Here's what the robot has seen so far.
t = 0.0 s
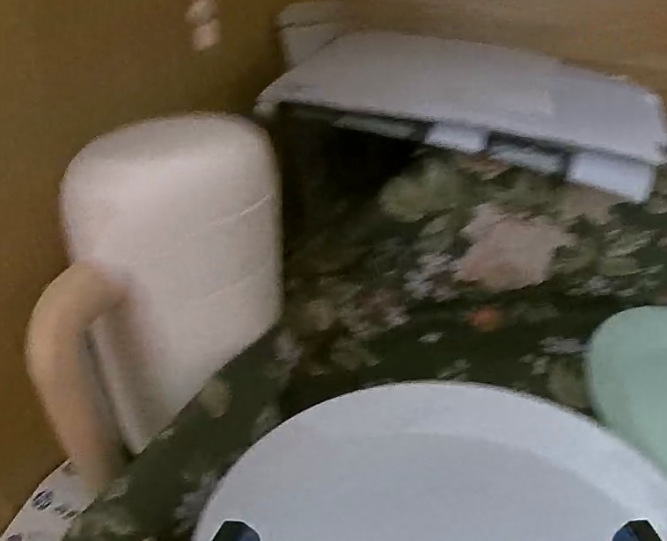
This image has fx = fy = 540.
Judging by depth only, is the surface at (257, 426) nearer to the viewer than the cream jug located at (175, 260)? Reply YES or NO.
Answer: NO
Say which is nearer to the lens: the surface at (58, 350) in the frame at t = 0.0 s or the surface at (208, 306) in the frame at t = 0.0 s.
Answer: The surface at (58, 350) in the frame at t = 0.0 s
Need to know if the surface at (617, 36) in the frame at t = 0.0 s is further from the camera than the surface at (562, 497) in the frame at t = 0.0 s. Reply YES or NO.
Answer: YES
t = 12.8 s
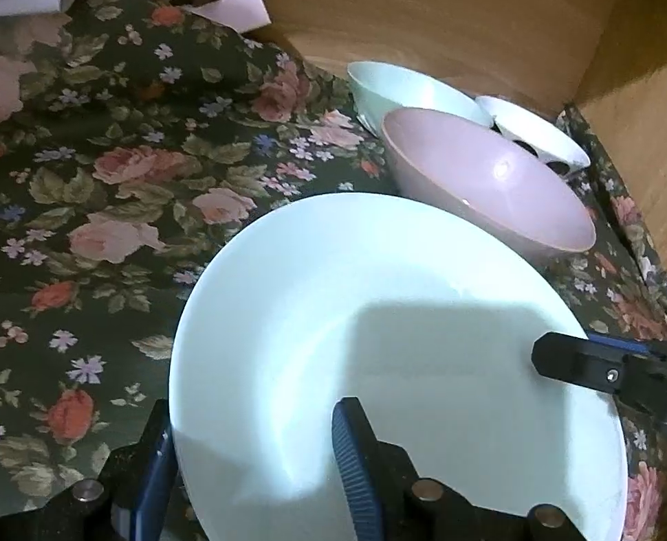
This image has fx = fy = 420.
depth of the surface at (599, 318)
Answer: Approx. 0.268 metres
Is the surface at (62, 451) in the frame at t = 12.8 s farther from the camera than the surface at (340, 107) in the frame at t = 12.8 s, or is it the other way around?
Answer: The surface at (340, 107) in the frame at t = 12.8 s
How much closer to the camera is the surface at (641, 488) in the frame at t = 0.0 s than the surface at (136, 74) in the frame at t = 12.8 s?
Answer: 0.052 metres
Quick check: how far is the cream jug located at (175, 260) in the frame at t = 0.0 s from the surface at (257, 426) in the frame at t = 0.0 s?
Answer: Approx. 0.074 metres
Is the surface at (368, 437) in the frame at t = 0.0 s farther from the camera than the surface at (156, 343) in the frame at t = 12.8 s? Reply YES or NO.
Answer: YES
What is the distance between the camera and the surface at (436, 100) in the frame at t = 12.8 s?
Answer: Approx. 0.405 metres
